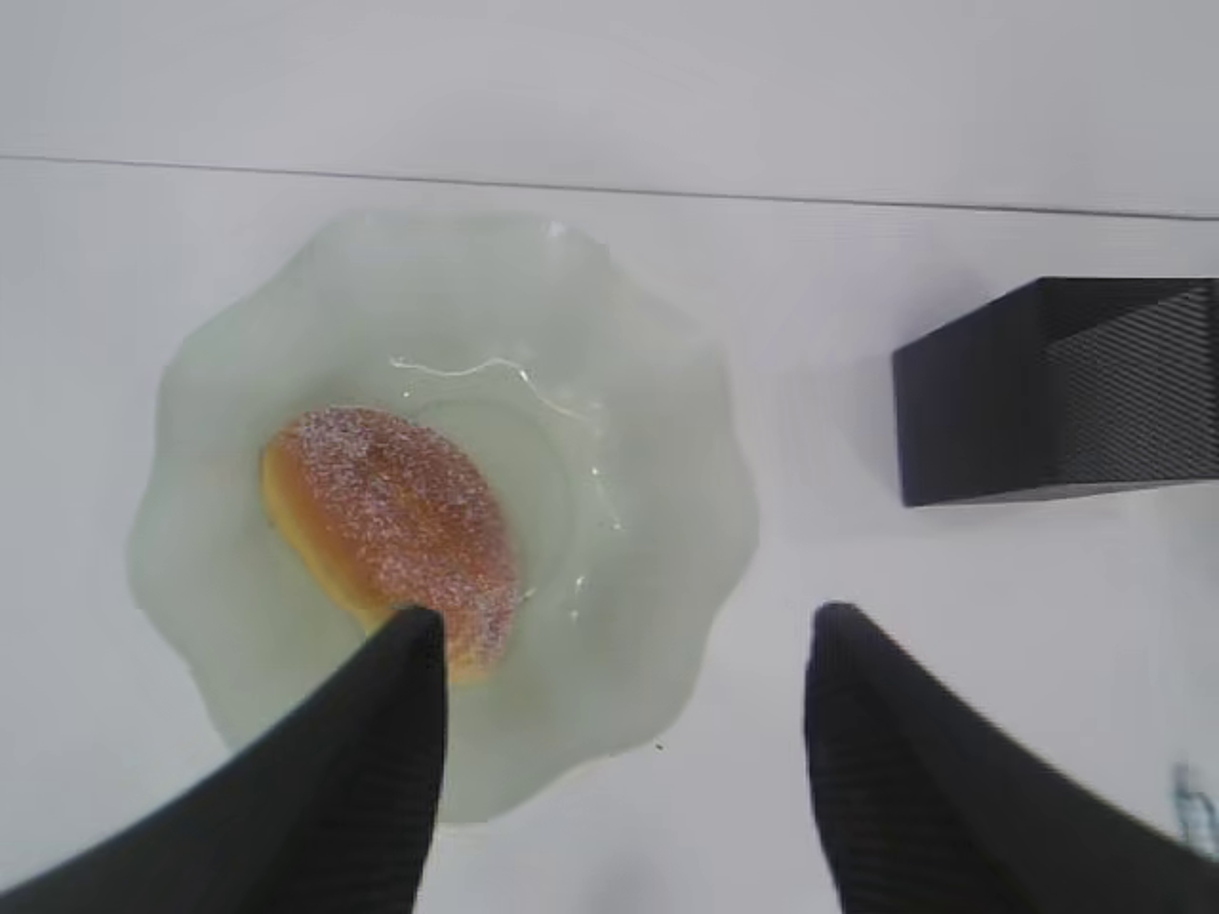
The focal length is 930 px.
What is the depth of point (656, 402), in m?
0.371
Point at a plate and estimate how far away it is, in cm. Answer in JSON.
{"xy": [648, 381], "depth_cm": 37.1}
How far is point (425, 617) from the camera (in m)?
0.115
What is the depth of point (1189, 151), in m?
0.467
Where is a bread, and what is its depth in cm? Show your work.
Location: (391, 524)
Endpoints: (280, 430), (512, 616)
Span in the image = √((512 − 280)² + (616 − 430)²) = 297 px
Actual span ≈ 10.6 cm
Depth = focal length × actual span ÷ span in the image = 930 × 10.6 ÷ 297 = 33.2 cm
